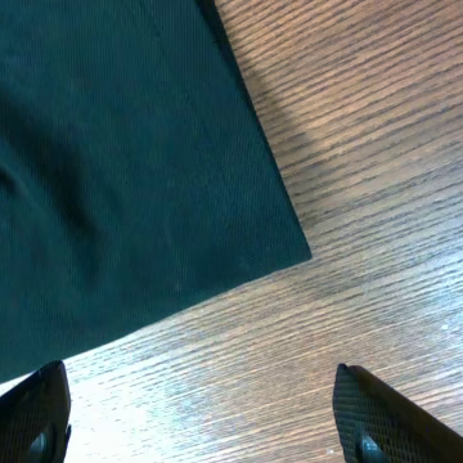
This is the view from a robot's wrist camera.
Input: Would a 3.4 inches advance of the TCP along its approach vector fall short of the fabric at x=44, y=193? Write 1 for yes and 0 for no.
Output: 0
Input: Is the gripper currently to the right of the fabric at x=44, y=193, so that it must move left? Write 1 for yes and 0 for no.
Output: 1
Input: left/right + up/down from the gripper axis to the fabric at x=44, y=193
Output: 2.4 inches to the left; 0.8 inches up
